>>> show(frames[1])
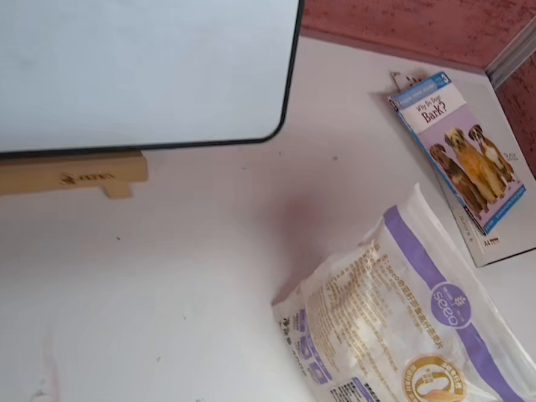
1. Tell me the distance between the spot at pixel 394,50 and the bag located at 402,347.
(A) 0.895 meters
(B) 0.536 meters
B
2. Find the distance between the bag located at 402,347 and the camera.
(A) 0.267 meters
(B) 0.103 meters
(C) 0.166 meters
A
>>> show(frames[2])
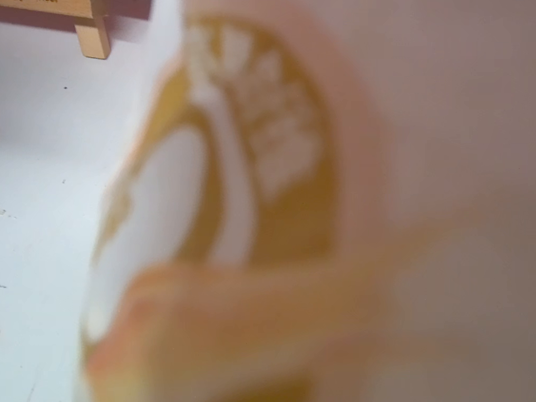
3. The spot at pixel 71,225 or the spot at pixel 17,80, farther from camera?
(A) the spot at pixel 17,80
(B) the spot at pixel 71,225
A
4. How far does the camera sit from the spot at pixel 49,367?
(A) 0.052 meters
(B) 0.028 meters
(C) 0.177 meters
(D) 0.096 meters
C
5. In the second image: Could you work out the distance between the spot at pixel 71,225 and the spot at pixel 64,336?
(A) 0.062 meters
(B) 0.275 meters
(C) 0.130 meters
A
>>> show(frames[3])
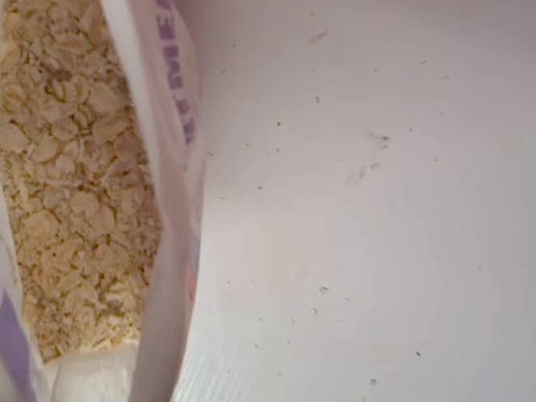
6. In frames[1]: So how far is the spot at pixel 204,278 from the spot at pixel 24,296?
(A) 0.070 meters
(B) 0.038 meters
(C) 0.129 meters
C
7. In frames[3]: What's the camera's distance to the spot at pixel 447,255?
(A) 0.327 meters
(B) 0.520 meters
A
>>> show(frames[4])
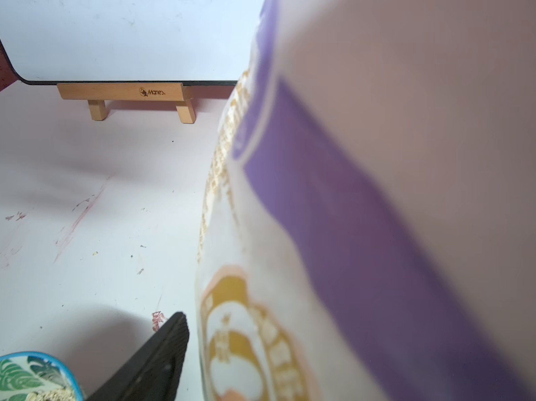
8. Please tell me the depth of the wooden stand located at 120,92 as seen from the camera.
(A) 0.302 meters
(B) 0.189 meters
A
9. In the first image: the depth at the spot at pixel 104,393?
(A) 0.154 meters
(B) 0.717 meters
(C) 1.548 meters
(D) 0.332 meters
D
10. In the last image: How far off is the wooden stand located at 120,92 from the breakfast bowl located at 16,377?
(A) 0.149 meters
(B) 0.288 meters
B
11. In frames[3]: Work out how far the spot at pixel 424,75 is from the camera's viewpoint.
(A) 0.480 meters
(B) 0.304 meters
B
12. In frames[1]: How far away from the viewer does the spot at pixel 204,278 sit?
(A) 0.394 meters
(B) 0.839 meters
A
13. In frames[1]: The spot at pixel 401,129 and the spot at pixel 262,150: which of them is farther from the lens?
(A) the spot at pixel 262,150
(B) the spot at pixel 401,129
B
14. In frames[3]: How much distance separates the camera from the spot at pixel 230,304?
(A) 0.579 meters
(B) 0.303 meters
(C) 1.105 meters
B
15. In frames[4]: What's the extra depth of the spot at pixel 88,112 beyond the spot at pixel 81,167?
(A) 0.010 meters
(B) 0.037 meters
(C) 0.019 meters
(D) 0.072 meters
D
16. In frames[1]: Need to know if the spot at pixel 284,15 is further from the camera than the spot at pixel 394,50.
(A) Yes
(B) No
B
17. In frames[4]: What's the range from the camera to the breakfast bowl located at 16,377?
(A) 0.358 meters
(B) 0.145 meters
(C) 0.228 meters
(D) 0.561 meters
B
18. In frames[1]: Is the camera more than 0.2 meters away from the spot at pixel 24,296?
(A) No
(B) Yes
B
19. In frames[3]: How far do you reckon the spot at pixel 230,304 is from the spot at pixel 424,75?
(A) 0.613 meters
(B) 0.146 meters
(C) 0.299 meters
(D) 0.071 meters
B
